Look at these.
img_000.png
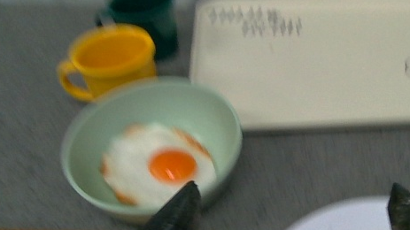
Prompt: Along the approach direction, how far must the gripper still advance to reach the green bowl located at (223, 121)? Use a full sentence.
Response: The approach-axis offset between the TCP and the green bowl located at (223, 121) is 18.8 cm.

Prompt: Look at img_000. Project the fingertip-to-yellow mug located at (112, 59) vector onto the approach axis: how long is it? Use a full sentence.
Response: Depth-wise, along the approach, the yellow mug located at (112, 59) lies in front of the fingers by 27.6 cm.

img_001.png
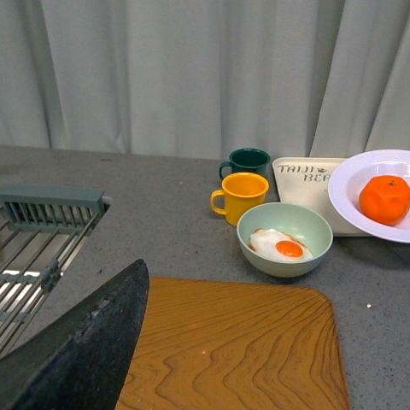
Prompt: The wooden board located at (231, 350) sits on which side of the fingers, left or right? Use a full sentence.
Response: Relative to the gripper, the wooden board located at (231, 350) is on the left.

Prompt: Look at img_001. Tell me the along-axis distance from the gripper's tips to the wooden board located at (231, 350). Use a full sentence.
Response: Counting only the direction the gripper points, the wooden board located at (231, 350) is ahead of the jaw tips by 16.5 cm.

